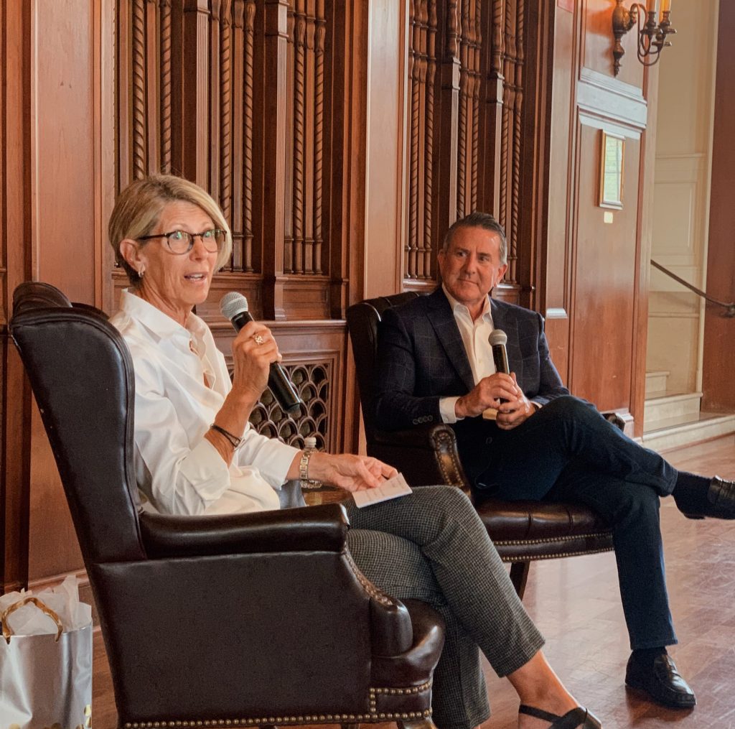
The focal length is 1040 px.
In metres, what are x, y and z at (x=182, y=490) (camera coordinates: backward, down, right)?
(-1.86, 0.23, -0.33)

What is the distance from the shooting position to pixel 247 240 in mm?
3820

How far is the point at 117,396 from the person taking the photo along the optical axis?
166cm

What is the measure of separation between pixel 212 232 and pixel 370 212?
6.56ft

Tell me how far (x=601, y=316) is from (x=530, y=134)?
116 centimetres

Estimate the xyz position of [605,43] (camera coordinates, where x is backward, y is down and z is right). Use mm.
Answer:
(-5672, -1758, 1304)

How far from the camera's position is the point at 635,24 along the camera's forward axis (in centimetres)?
584

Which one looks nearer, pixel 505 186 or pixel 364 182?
pixel 364 182

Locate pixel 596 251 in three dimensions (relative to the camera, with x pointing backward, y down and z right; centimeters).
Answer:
(-575, -63, 127)

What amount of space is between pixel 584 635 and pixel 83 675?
5.63ft

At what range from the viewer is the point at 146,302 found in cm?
206

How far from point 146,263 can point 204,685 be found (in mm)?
873

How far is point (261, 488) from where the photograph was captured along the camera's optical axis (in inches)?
81.9

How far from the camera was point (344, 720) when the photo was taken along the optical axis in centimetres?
178

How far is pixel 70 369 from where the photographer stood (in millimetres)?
1638

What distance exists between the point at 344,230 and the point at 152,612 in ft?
8.46

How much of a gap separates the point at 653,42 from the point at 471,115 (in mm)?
1644

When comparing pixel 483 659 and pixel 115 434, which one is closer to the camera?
pixel 115 434

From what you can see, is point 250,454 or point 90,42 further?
point 90,42

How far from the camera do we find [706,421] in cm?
745

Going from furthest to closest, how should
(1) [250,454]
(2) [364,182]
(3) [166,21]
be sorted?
(2) [364,182] > (3) [166,21] > (1) [250,454]

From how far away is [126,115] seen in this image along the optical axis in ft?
10.8

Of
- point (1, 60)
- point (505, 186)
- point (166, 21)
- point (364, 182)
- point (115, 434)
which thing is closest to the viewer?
point (115, 434)
